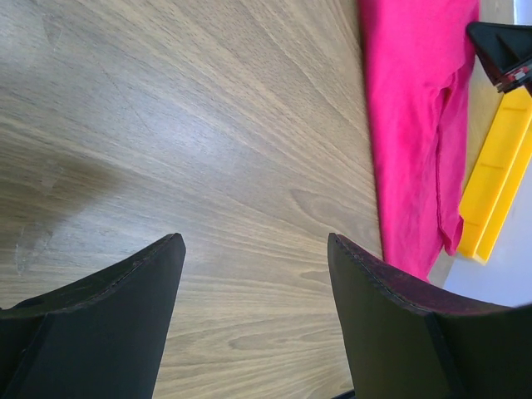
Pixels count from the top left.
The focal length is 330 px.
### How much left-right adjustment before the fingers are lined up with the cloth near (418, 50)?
Right by 160 mm.

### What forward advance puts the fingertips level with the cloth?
248 mm.

